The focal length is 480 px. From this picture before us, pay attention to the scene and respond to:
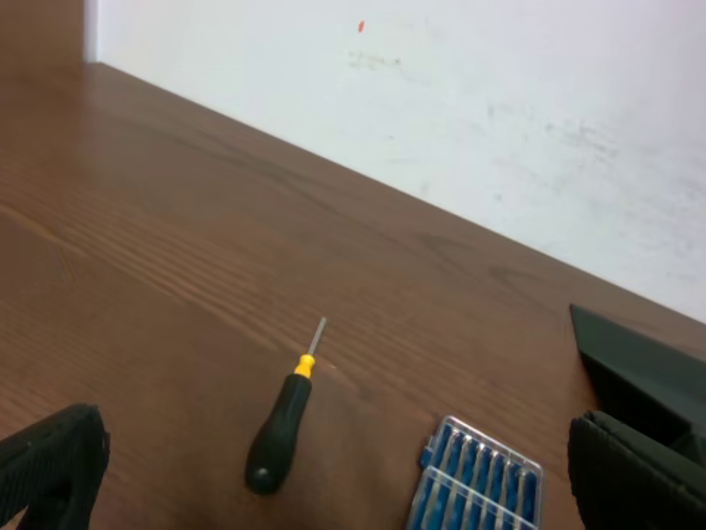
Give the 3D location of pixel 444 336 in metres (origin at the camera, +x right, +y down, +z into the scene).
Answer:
(0.078, 0.060, 0.407)

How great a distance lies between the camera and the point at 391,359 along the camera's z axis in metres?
0.366

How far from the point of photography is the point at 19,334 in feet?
0.928

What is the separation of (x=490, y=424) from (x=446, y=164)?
336 mm

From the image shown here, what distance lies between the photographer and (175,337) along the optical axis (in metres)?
0.319

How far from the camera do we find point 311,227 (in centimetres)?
48.5

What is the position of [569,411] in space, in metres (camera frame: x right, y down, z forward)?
(0.171, 0.115, 0.378)

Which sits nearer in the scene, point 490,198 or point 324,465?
point 324,465

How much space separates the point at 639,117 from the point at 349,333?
383 mm

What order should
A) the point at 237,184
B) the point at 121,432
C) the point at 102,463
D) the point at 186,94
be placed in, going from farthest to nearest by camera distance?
the point at 186,94 > the point at 237,184 > the point at 121,432 > the point at 102,463

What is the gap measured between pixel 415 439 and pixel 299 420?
0.082 meters

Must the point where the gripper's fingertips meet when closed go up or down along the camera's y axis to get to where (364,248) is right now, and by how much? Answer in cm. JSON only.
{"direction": "up", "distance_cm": 5.1}

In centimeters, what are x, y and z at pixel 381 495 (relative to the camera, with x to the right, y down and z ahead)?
(1.6, 13.1, 27.2)

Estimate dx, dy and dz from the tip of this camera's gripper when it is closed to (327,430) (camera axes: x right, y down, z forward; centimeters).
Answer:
(-1.3, 6.9, 20.1)

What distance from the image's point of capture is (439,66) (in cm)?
53.2

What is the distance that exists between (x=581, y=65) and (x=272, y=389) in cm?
44.2

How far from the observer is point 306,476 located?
26.7 centimetres

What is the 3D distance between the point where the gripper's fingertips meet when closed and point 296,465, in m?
0.194

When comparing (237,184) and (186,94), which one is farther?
(186,94)

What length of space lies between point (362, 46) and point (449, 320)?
0.332 metres

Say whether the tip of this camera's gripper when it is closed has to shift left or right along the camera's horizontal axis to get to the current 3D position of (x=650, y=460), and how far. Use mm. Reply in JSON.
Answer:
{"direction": "right", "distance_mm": 49}

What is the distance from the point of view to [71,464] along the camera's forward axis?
82 mm

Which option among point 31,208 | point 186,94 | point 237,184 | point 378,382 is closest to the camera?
point 378,382

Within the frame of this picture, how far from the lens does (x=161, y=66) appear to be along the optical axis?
2.099 ft

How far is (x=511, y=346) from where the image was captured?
424 mm

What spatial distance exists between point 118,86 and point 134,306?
439 mm

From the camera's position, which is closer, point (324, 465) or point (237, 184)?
point (324, 465)
